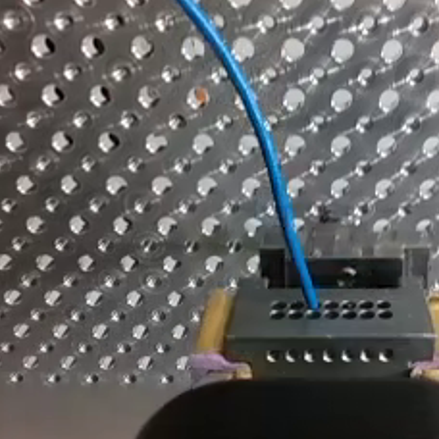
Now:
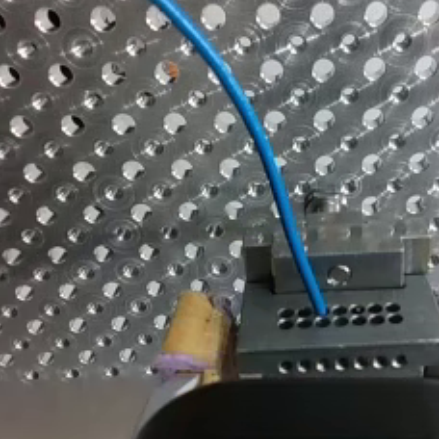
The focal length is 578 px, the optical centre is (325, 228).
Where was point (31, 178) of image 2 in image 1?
[68, 189]
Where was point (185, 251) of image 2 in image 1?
[206, 264]
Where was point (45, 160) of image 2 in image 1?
[81, 173]
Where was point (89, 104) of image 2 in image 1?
[125, 124]
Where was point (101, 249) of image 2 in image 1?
[127, 259]
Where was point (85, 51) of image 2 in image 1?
[125, 75]
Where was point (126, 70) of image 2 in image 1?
[160, 94]
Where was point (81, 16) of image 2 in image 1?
[123, 44]
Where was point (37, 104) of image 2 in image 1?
[78, 122]
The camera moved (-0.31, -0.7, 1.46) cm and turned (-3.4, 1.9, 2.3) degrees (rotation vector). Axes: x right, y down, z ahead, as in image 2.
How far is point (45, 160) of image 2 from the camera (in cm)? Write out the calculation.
Same point in image 1: (81, 173)
Lens distortion: small
With the camera's turn undone = (81, 173) rotated by (3.4, -1.9, -2.3) degrees = (54, 148)
Shift in y = 148 - 160 = -12 px
Pixels from centre = 148 - 228 = -80 px
Depth = (focal length * move down - pixels from centre * move ahead) / shift = (578 * (-0.7) - (-80) * 1.46) / (-12) = (-404.6 - (-116.8)) / (-12) = -287.8 / (-12) = 24.0 cm
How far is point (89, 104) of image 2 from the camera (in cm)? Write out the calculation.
Same point in image 1: (125, 124)
Lens distortion: small
With the camera's turn undone = (125, 124) rotated by (3.4, -1.9, -2.3) degrees = (96, 95)
Shift in y = 95 - 104 = -9 px, too small to triangulate
Depth by eye: about 23.7 cm
